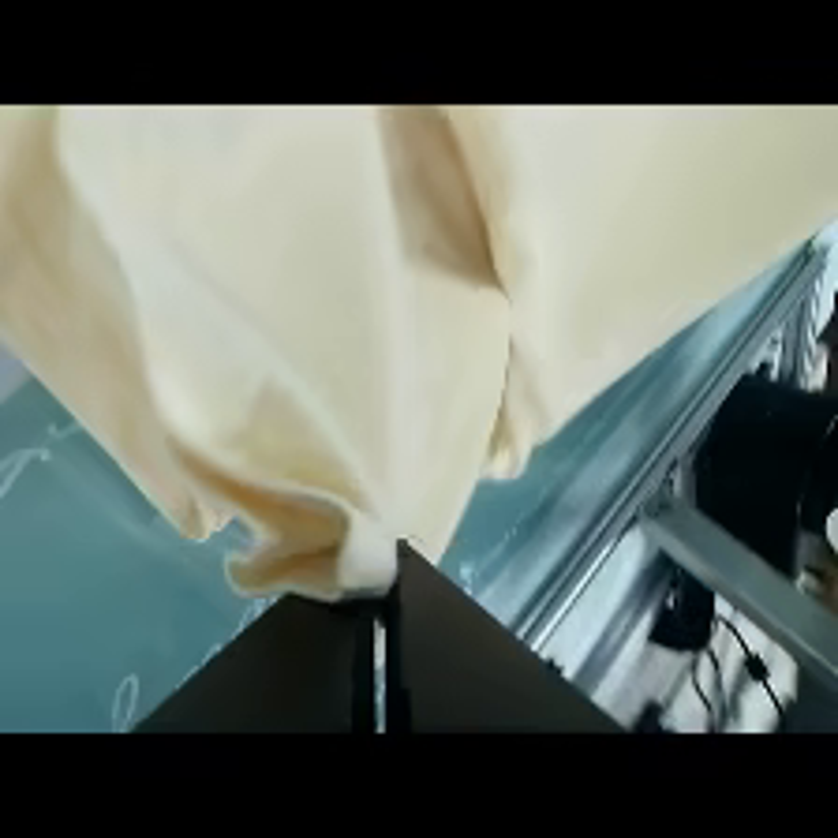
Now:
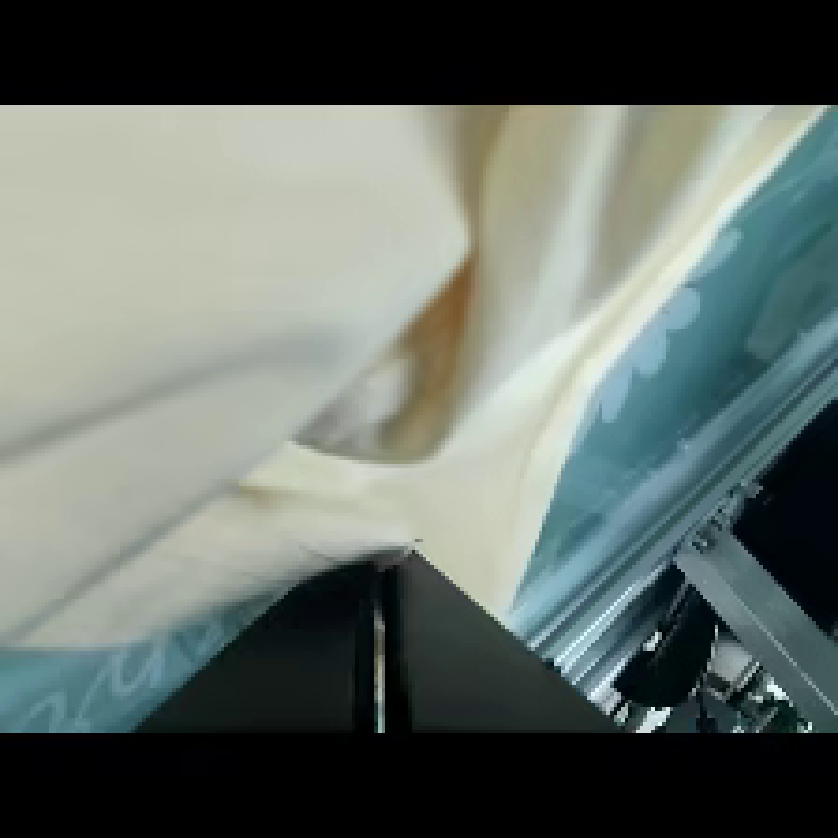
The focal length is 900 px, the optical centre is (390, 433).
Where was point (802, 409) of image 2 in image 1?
[728, 383]
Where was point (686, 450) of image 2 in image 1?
[627, 438]
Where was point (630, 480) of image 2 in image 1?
[581, 470]
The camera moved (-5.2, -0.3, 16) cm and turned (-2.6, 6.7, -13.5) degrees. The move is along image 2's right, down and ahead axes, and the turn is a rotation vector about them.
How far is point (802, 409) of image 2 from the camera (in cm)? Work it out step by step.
Same point in image 1: (728, 383)
Lens distortion: small
With the camera's turn undone = (728, 383) rotated by (2.6, -6.7, 13.5) degrees = (621, 410)
Disparity in x = 621 − 802 = -181 px
Pixels from centre = 621 − 390 = 231 px
Depth = (focal length × move right − pixels from centre × move ahead) / disparity = (900 × (-5.2) − 231 × 16) / (-181) = (-4680 − 3696) / (-181) = -8376 / (-181) = 46.3 cm
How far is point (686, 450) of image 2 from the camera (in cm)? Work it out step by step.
Same point in image 1: (627, 438)
Lens distortion: small
With the camera's turn undone = (627, 438) rotated by (2.6, -6.7, 13.5) degrees = (515, 440)
Disparity in x = 515 − 686 = -171 px
Pixels from centre = 515 − 390 = 125 px
Depth = (focal length × move right − pixels from centre × move ahead) / disparity = (900 × (-5.2) − 125 × 16) / (-171) = (-4680 − 2000) / (-171) = -6680 / (-171) = 39.1 cm
